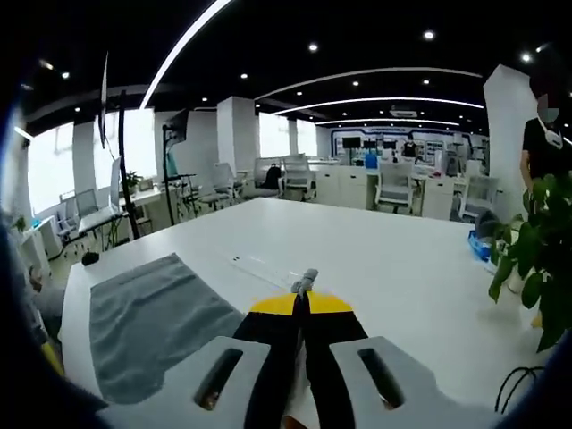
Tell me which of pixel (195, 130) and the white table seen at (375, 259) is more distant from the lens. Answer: Pixel (195, 130).
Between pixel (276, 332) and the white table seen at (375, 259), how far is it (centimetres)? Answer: 44.4cm.
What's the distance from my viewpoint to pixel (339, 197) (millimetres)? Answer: 2702mm.
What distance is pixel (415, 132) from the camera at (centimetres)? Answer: 526.9cm.
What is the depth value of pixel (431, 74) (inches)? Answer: 94.9in.
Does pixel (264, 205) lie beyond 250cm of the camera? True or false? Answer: False.
